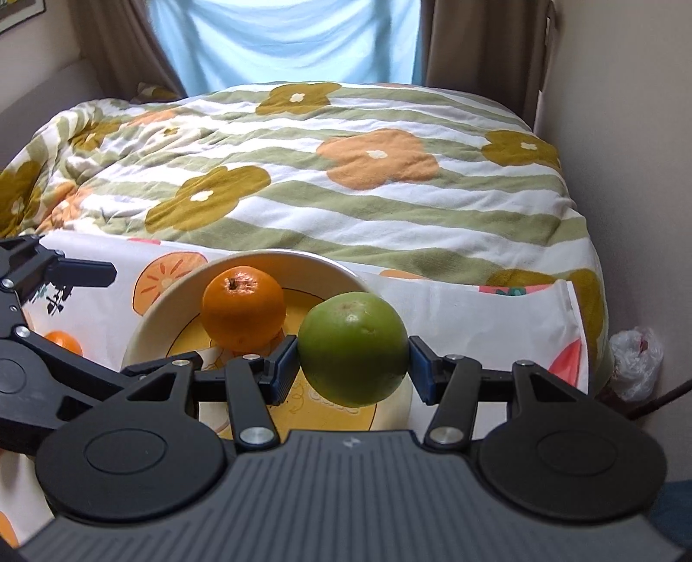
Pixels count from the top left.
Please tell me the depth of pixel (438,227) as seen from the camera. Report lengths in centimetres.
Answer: 56.2 centimetres
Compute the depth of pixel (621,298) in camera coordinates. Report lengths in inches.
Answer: 23.1 inches
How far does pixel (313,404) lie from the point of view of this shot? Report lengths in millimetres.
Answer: 197 millimetres
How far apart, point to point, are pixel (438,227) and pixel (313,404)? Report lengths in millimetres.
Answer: 438 millimetres
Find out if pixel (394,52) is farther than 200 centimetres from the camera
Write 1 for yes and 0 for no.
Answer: 0
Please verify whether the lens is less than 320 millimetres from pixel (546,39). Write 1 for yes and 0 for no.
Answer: 0
